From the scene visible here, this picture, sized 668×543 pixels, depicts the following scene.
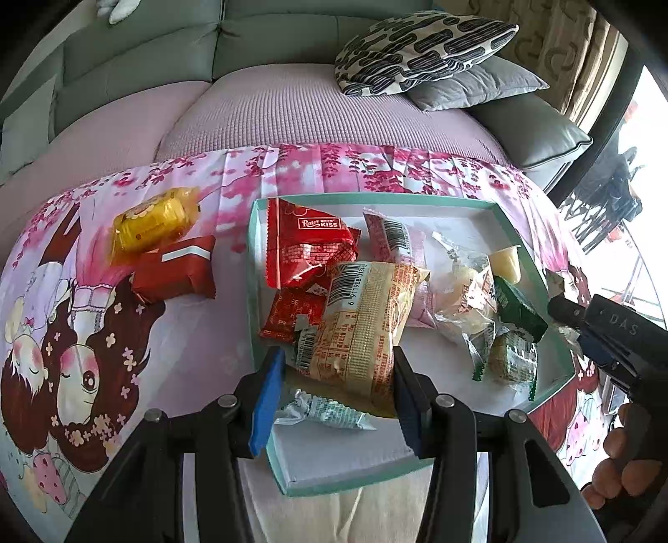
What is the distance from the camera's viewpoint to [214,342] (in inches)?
7.06

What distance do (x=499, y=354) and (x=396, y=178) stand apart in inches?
9.40

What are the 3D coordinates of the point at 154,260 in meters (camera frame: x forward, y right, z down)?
(0.179, -0.152, -0.023)

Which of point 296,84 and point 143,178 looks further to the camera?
point 296,84

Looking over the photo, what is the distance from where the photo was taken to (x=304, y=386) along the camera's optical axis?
10.8cm

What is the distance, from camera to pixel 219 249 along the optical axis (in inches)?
8.63

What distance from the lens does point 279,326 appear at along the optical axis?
0.178m

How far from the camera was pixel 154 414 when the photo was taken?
0.063 meters

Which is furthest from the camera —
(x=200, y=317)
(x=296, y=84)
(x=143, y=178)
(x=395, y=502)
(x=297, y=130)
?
(x=296, y=84)

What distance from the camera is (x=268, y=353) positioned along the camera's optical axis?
10.8 centimetres

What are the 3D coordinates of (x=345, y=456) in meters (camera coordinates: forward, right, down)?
(0.151, 0.008, 0.117)

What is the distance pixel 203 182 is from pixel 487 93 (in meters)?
0.622

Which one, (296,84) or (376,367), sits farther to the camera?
(296,84)

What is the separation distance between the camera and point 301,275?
15.6cm

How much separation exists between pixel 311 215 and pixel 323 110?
1.079 feet

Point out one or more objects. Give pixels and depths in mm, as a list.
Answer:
- smaller red pouch [290, 315]: 181 mm
- red block-shaped packet [178, 270]: 175 mm
- pink packet [395, 240]: 192 mm
- barcode [347, 284]: 127 mm
- yellow wrapped cake [153, 226]: 188 mm
- pale yellow jelly cup [506, 261]: 216 mm

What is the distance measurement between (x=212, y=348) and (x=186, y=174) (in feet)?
0.750

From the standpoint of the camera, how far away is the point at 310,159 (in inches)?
11.74
